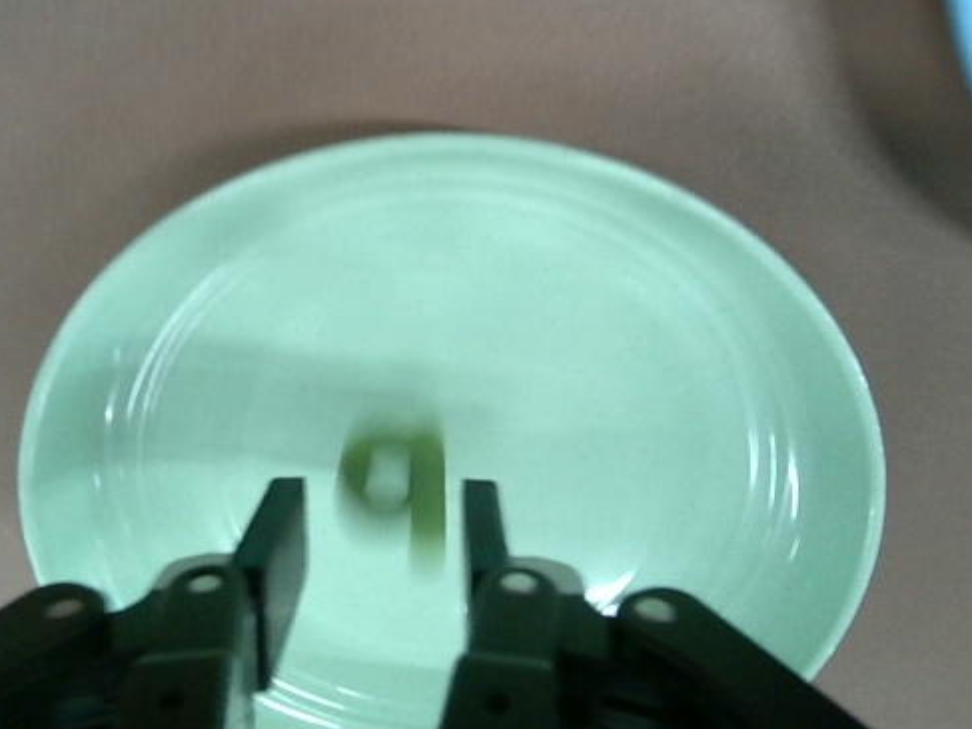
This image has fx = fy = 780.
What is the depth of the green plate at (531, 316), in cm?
17.0
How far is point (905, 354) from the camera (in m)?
0.188
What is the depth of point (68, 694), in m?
0.104
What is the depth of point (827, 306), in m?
0.183
